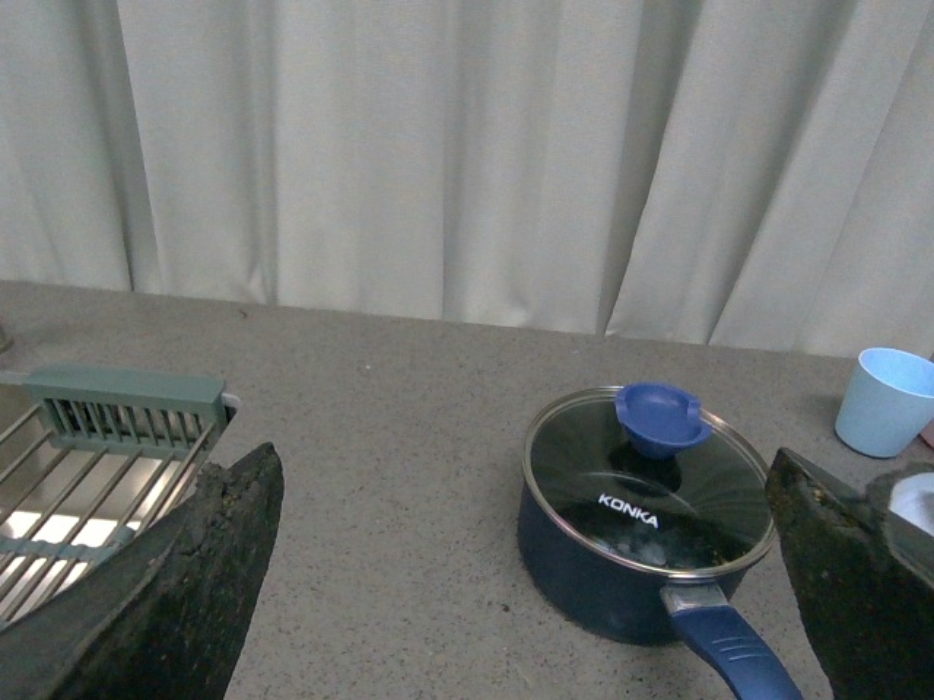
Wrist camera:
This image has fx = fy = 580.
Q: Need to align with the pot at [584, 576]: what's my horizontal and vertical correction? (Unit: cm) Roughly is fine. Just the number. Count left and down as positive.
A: [-6, +22]
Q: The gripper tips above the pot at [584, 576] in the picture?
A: yes
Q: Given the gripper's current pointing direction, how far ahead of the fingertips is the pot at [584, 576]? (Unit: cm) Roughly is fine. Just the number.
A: 16
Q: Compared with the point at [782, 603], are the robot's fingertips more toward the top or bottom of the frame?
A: top
